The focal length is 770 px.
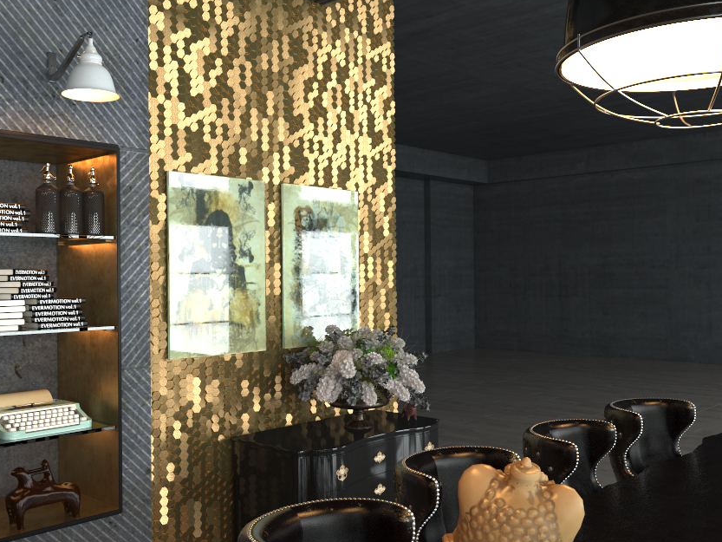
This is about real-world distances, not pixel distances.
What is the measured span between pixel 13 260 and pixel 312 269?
73.8 inches

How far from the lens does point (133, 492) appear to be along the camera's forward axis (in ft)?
12.8

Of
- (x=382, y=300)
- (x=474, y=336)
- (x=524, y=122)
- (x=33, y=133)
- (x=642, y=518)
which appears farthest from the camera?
(x=474, y=336)

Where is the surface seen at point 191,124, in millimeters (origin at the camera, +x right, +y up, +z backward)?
(-997, 859, -4503)

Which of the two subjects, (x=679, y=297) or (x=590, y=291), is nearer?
(x=679, y=297)

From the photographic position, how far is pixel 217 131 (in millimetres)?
4646

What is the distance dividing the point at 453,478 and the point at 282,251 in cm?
265

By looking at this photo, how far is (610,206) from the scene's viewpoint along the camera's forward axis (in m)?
15.8

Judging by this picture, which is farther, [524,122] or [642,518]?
[524,122]

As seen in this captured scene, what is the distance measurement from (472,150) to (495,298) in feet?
11.8

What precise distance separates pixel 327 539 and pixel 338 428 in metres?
2.90

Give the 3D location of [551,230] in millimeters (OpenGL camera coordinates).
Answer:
(4146, 886, -16753)

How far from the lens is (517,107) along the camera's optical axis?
12138mm

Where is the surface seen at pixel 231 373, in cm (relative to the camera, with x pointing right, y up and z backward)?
(-79, -63, -469)

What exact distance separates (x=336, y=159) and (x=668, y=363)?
37.0ft

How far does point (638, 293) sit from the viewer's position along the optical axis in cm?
1545

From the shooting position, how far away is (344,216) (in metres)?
5.40

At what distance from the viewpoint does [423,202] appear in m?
17.0

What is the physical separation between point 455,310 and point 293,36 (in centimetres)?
1297

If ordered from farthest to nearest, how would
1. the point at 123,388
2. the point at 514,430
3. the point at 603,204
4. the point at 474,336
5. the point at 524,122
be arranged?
the point at 474,336, the point at 603,204, the point at 524,122, the point at 514,430, the point at 123,388

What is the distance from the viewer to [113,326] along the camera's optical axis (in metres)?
3.79

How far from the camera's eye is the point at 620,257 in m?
15.7

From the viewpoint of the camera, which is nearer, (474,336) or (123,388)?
(123,388)
